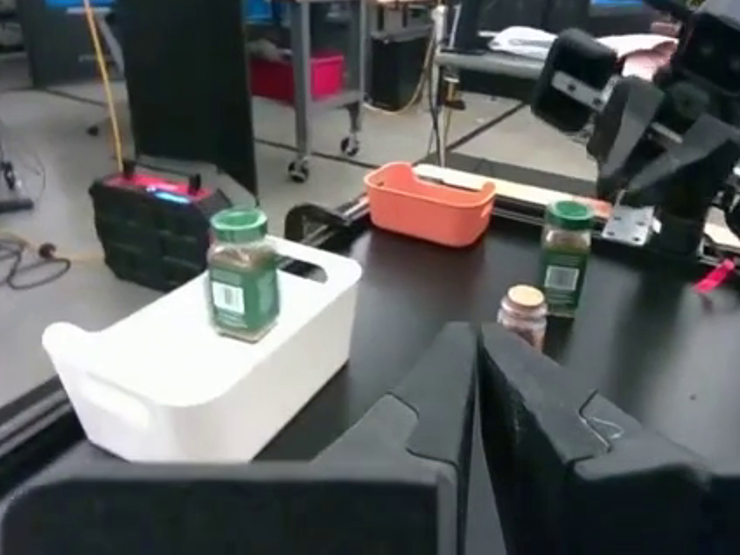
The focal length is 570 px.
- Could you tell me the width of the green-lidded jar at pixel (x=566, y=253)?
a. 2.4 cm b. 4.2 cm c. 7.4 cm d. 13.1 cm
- b
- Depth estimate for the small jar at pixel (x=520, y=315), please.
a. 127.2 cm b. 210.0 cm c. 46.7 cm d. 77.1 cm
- c
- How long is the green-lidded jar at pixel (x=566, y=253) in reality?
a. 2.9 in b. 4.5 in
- b
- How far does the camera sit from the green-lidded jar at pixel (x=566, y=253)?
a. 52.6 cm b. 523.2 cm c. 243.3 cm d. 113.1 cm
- a
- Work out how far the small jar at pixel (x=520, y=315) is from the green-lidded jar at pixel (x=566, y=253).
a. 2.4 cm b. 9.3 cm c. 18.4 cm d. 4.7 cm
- b
